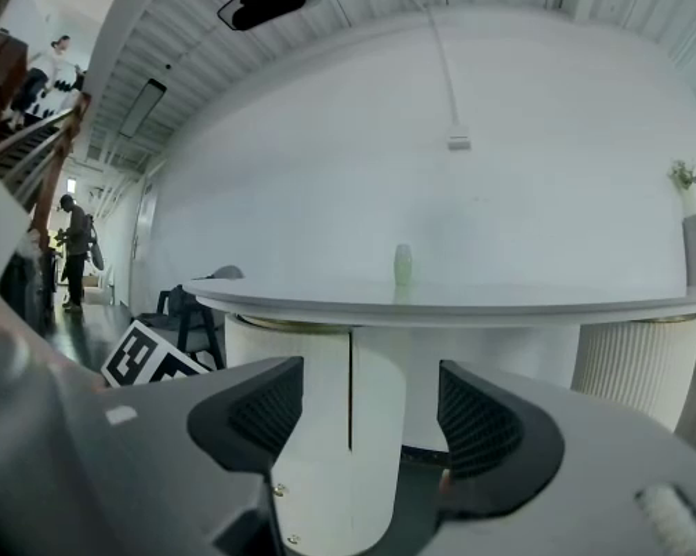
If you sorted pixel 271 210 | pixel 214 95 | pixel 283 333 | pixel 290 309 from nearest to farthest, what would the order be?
pixel 290 309 < pixel 283 333 < pixel 271 210 < pixel 214 95

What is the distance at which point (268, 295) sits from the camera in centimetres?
22.8

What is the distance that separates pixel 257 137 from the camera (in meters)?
1.12

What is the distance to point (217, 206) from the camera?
1.26m

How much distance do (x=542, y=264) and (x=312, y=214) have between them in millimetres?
935

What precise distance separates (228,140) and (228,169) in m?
0.30

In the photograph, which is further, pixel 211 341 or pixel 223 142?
pixel 223 142

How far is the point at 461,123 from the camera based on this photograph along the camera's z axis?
629 mm

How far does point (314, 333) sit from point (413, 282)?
0.52m

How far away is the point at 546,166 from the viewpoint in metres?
0.50

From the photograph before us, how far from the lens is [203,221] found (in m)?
1.33

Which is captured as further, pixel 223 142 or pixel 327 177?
pixel 223 142

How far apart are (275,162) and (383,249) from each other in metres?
0.81

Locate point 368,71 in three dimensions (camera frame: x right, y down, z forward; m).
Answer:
(0.080, -1.111, 0.807)

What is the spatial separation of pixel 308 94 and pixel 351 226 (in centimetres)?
92.3

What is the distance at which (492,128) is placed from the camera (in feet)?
1.90

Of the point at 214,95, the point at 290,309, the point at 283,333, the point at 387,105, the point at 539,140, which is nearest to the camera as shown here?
the point at 290,309

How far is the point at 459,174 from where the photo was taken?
64.6 centimetres

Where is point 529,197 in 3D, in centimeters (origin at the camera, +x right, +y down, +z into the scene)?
(63.6, -27.4, 53.8)

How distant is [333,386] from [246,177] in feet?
4.23

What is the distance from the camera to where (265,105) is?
1.12 meters

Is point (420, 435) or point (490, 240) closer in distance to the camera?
point (490, 240)

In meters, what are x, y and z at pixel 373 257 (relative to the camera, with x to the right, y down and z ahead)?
(0.098, -0.079, 0.788)
